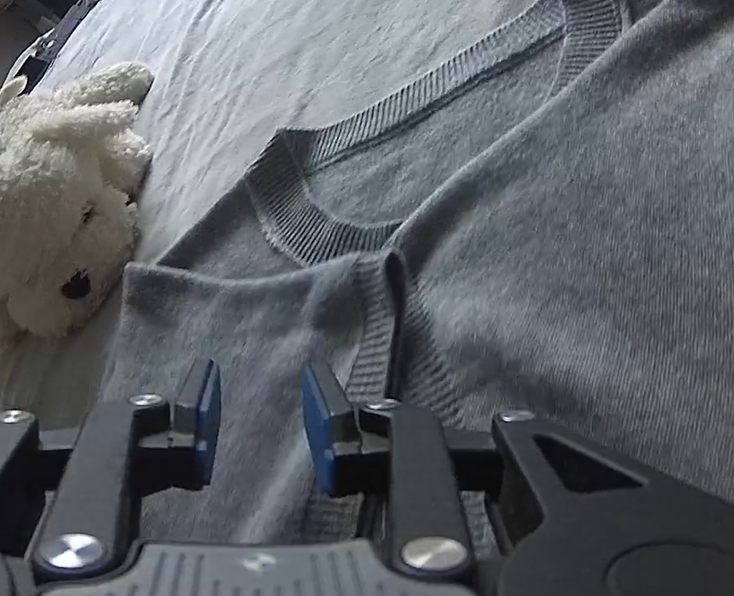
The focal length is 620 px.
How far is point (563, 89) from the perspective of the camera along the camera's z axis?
18.5 centimetres

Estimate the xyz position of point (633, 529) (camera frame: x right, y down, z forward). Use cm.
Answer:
(3.2, 2.8, 6.4)

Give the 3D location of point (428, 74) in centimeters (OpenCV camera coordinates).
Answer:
(2.8, -9.2, 24.4)

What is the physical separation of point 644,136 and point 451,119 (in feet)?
0.273

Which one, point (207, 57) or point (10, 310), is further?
point (207, 57)

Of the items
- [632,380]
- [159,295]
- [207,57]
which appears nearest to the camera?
[632,380]

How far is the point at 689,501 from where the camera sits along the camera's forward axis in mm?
68

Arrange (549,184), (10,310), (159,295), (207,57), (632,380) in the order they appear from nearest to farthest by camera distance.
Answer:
(632,380)
(549,184)
(159,295)
(10,310)
(207,57)

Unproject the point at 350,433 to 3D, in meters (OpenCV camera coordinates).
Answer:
(-0.002, 0.023, 0.102)

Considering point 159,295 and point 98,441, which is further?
point 159,295

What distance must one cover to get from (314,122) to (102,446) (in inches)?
9.03

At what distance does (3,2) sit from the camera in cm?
181.3

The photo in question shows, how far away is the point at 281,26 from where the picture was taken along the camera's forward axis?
37.1 cm

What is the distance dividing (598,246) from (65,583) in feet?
0.459

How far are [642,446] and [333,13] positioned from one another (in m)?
0.301

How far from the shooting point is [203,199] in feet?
1.033

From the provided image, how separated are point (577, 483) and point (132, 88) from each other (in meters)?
0.505

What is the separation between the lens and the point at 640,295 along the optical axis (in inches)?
5.44

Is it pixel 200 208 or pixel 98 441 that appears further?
pixel 200 208

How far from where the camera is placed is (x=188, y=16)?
0.523 m

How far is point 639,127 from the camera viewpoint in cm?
15.8

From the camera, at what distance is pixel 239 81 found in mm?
365

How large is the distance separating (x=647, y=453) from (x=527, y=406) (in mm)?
34
